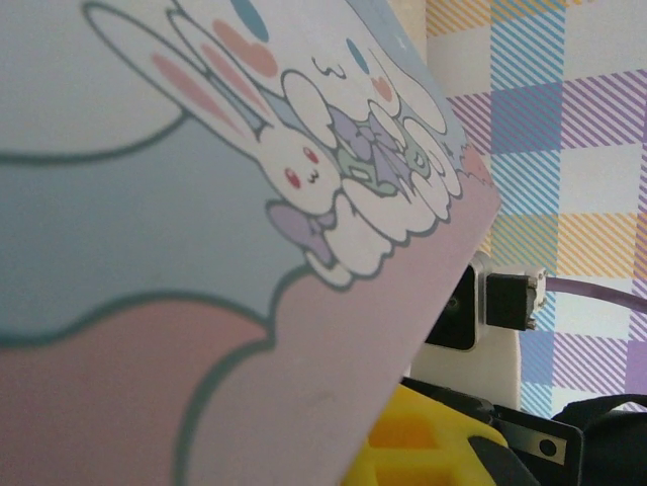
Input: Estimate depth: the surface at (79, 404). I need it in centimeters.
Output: approximately 3.3 centimeters
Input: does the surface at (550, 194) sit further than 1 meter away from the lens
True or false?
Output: false
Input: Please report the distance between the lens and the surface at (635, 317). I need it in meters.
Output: approximately 0.532 meters
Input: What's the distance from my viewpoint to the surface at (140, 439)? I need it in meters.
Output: approximately 0.035 meters
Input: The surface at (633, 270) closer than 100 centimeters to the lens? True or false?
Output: true
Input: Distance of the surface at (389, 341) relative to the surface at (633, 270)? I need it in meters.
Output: approximately 0.615 meters
